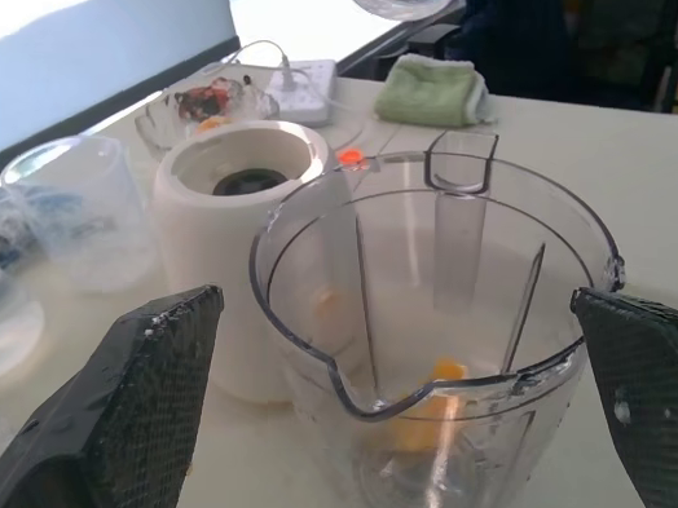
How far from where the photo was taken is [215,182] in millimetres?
320

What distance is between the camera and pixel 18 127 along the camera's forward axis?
742 millimetres

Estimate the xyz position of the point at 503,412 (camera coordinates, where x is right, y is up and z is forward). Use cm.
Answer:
(4.8, -4.6, 14.7)

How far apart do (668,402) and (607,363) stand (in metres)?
0.019

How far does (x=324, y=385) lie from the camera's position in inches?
6.03

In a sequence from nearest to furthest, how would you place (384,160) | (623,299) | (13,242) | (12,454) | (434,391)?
(12,454)
(623,299)
(434,391)
(384,160)
(13,242)

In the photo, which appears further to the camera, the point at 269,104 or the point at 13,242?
the point at 269,104

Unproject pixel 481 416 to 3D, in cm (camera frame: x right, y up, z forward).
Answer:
(4.1, -4.7, 14.7)

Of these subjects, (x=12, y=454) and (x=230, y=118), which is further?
(x=230, y=118)

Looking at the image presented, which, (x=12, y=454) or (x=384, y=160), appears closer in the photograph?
(x=12, y=454)

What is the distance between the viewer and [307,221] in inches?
8.91

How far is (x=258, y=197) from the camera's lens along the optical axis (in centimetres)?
27.2

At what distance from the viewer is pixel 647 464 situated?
0.075 metres

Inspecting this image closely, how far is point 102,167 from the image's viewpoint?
17.16 inches

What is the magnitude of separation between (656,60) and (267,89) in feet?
3.042

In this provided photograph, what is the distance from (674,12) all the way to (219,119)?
1.013 metres

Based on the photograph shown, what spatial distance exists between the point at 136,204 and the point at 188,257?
0.604 ft

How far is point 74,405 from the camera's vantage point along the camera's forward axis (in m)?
0.060

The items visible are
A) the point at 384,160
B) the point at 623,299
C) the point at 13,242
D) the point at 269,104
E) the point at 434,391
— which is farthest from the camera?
the point at 269,104

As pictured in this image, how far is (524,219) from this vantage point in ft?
0.724

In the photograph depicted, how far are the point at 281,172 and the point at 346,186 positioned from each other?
98 mm

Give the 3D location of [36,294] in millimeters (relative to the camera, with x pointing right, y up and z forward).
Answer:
(-260, -35, 445)

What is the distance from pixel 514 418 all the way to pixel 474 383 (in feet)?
0.087
